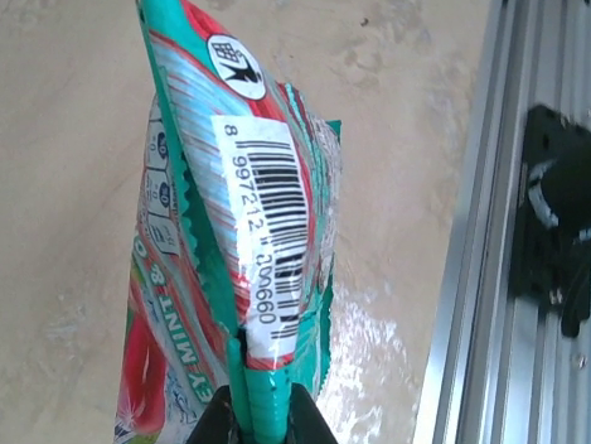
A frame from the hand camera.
- What's the camera's distance to pixel column 508, row 149, in centimeters?
- The distance from the camera to pixel column 508, row 149 comes out to 45.6 cm.
- From this vantage point, how far off is pixel column 531, row 428, in centimeters?
- From the viewpoint of this photo, pixel column 531, row 428 is 35.4 cm away.
- Looking at this photo, what's the depth of pixel column 14, row 135, in centimeters?
- The camera is separated from pixel column 14, row 135 by 29.3 cm.
- Say which is more distant from the camera: pixel column 512, row 169 or pixel column 213, row 425.
- Between pixel column 213, row 425 and pixel column 512, row 169, the one that lies farther from the camera is pixel column 512, row 169.
- please estimate depth for pixel column 353, row 285
(in centimeters)
- In this image, the depth of pixel column 353, row 285 is roughly 34.3 cm.
- What's the distance from my viewpoint to pixel column 509, row 93, in centimeters?
- Pixel column 509, row 93 sits 48.8 cm from the camera.
- What's the straight distance from pixel column 14, row 135 over to pixel column 531, row 428, in centimeters?
- The distance separating pixel column 14, row 135 and pixel column 531, row 428 is roughly 40.0 cm.
- Please estimate how far pixel column 509, row 93 lies from pixel column 508, row 149. (in centimeters)
- The straight-line distance between pixel column 509, row 93 and pixel column 508, row 149 is 6.8 cm.
